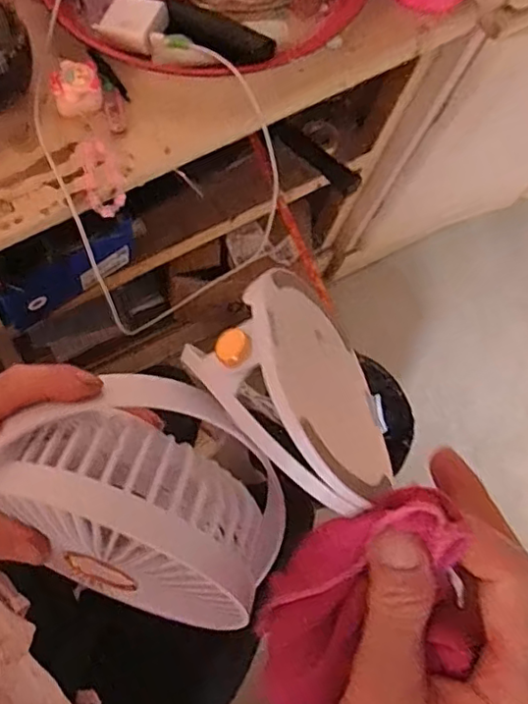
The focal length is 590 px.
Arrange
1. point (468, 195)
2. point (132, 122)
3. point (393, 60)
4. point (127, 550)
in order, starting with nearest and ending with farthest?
point (127, 550), point (132, 122), point (393, 60), point (468, 195)

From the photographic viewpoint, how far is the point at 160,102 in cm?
61.6

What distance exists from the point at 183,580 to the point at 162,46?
1.823 feet

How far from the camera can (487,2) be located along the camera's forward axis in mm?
728

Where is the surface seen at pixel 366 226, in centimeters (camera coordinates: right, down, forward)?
(17.2, -24.1, 118.7)

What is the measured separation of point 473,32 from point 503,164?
1.331ft

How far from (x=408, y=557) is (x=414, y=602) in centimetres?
1.5

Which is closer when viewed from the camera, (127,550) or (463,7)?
(127,550)

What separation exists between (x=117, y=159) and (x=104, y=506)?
45.5 centimetres

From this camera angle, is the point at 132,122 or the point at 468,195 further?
the point at 468,195

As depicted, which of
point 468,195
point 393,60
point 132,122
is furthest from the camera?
point 468,195

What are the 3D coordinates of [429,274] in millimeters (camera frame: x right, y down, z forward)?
(398, -207, 1679)

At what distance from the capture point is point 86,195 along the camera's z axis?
0.578 metres

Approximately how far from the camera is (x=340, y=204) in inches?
42.26

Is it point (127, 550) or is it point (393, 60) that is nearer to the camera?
point (127, 550)

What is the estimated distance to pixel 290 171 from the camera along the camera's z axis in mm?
895

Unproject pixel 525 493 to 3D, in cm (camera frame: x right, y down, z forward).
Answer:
(48.2, 27.5, 131.0)

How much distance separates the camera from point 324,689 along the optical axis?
244mm

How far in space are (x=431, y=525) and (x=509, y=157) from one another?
41.40 inches

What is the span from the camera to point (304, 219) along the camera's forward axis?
1116 mm

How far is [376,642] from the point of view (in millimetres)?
235

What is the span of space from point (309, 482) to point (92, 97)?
51.5 cm

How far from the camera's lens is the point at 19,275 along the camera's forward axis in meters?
0.681
